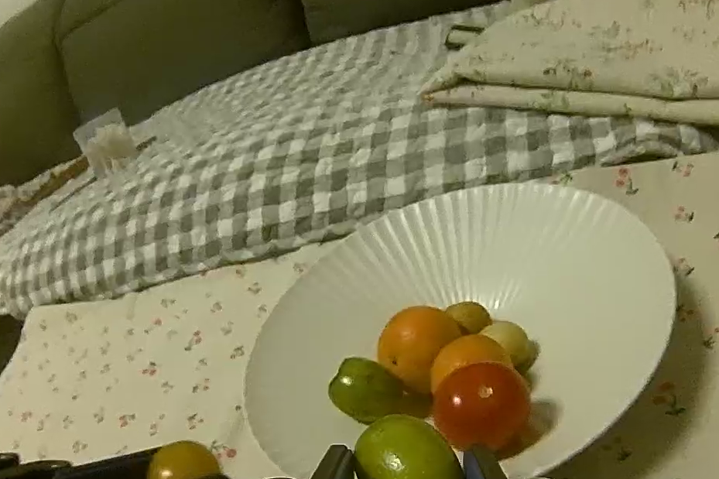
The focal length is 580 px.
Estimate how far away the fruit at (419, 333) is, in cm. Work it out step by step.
Physical size ≈ 3.6 cm
Endpoints: (397, 375), (434, 308)
Size in the image = √((434 − 397)² + (375 − 308)²) = 77 px
Distance from the camera = focal length × physical size ÷ size in the image = 580 × 3.6 ÷ 77 = 27.1 cm
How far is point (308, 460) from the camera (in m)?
0.241
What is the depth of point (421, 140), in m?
0.423
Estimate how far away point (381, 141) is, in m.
0.440
